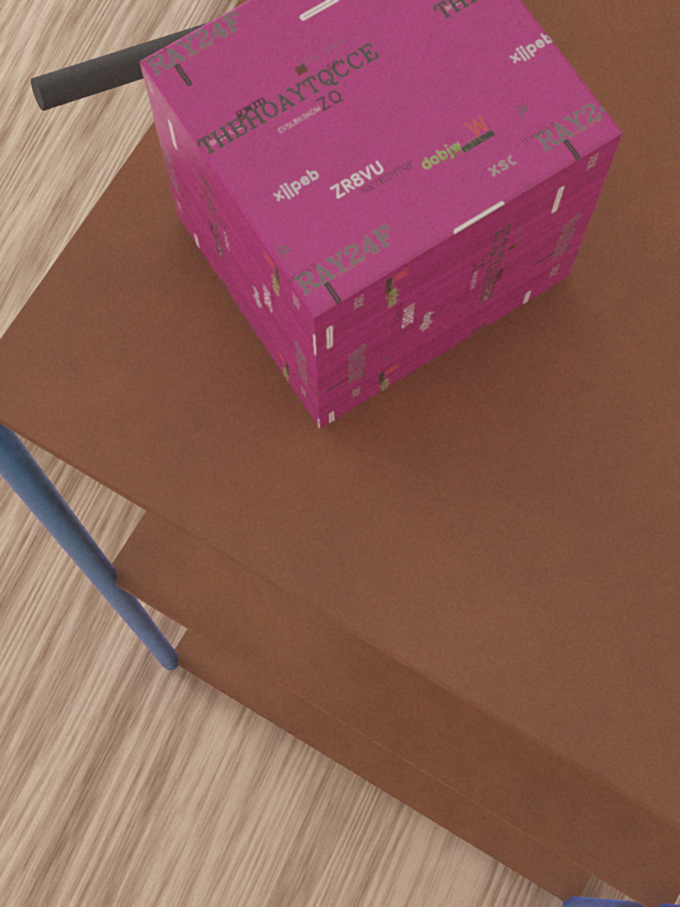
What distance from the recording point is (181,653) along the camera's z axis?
0.994m

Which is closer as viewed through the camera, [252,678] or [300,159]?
[300,159]

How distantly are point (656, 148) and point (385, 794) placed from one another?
602 mm

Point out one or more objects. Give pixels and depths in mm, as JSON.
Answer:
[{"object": "box", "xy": [377, 175], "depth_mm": 369}]

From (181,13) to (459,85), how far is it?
0.815 metres

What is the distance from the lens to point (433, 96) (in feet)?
1.230

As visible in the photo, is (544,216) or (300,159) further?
(544,216)

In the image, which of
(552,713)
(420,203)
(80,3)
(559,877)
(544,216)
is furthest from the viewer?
(80,3)

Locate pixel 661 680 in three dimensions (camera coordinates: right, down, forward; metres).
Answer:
(0.093, 0.065, 0.428)

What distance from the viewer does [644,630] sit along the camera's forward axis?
0.432 m

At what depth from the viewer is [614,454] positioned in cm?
44.6

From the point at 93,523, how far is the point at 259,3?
2.242 ft

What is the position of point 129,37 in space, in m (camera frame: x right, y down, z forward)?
(-0.160, -0.317, 1.133)

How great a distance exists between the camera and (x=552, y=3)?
19.24 inches

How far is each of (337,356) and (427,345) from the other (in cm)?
4.9

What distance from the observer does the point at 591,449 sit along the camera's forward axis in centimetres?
44.7

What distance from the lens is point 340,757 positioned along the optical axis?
0.975 m

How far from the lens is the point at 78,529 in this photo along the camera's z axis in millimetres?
618
